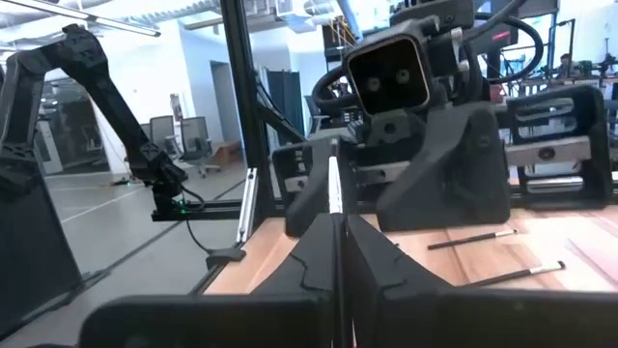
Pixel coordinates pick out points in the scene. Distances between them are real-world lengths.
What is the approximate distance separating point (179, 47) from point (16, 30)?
200.6 centimetres

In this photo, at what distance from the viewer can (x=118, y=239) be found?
9.239 feet

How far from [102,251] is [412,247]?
9.369 ft

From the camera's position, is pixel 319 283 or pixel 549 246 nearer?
pixel 319 283

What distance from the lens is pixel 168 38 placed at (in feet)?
15.411

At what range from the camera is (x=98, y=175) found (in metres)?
4.728

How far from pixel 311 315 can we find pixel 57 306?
249.0 centimetres

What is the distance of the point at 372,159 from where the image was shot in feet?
0.686

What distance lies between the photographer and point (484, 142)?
0.154m

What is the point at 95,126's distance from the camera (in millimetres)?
4656

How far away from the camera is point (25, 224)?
5.763 feet

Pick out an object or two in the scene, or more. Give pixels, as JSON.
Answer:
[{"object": "glossy thin brush", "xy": [335, 184]}]

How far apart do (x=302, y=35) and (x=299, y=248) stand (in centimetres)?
541.6

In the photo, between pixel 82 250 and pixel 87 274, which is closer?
pixel 87 274

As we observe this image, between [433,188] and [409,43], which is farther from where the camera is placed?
[409,43]

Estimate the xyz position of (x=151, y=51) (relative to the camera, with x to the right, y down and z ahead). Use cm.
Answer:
(-233.6, -186.1, 469.0)

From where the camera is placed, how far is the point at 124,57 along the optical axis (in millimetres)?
4635

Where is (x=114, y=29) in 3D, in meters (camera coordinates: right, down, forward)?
(-2.812, -2.138, 4.553)
